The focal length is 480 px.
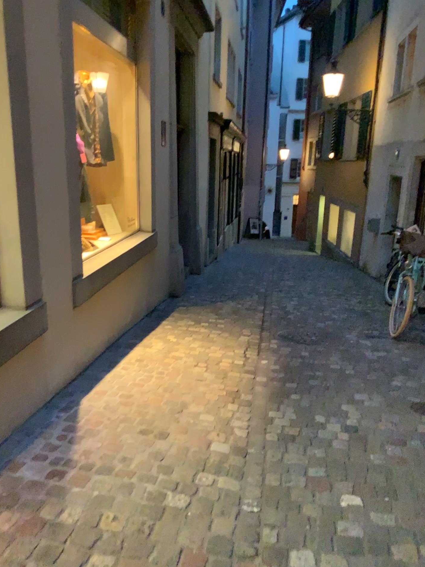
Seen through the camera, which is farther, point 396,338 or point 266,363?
point 396,338

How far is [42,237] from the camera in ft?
8.90

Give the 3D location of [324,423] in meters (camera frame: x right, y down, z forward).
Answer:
(0.69, 0.87, 2.95)

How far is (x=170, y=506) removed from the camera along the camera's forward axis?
6.77 feet

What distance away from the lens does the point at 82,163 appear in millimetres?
4458

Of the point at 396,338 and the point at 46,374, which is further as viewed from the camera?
the point at 396,338

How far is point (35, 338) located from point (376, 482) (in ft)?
6.39

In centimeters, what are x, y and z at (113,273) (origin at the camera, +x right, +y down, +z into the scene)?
(-85, -9, 411)

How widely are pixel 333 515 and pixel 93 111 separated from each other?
13.2 feet

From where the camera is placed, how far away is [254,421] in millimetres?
2948

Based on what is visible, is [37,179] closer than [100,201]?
Yes

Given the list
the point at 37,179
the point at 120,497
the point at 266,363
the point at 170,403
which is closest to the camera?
the point at 120,497

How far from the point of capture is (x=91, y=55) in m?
4.45

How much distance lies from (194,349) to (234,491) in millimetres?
2090

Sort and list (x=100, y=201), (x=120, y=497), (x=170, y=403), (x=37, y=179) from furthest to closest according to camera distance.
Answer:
(x=100, y=201), (x=170, y=403), (x=37, y=179), (x=120, y=497)

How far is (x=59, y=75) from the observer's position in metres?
2.74

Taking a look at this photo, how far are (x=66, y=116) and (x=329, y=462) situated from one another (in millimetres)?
2509

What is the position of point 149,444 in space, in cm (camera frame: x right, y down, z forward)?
(-34, 86, 256)

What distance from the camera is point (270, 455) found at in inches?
101

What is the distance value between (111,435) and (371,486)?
1.36 meters

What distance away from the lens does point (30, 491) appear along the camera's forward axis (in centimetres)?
207

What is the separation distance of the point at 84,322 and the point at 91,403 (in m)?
0.69

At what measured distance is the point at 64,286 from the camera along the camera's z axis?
3015 mm
